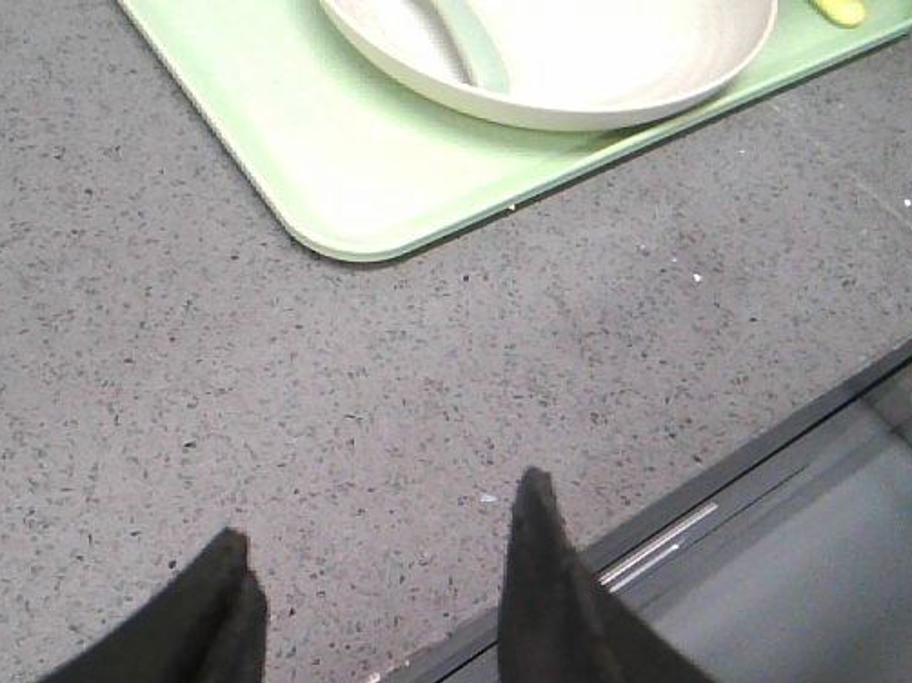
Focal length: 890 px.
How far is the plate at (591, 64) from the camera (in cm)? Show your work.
Real size: about 16.1 cm
Edges: (376, 65), (745, 65)
Size in pixels = 745 - 376 = 369 px
Distance = focal length * real size / size in pixels = 890 * 16.1 / 369 = 38.8 cm
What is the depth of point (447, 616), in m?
0.277
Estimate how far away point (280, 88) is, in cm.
39.2
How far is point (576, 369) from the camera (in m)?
0.333
